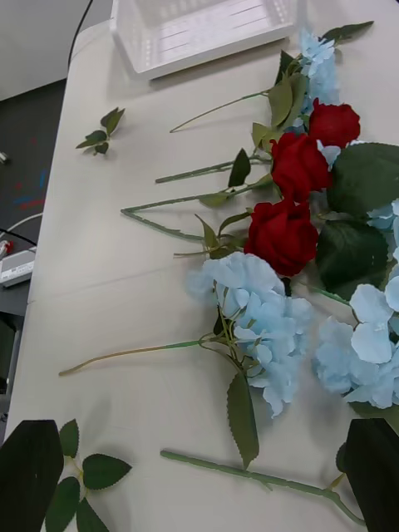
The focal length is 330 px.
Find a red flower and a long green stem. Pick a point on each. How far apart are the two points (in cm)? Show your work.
Red flower: pixel (287, 237), depth ≈ 35.7 cm
Long green stem: pixel (334, 497), depth ≈ 28.6 cm
Gap in the image plane ≈ 23.8 cm
Depth gap = 35.7 - 28.6 = 7.1 cm
Total distance = √(gap in the image plane² + depth gap²) = √(23.8² + 7.1²) = 24.8 cm
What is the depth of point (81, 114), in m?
0.724
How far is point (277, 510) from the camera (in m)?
0.297
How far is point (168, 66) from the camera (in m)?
0.653
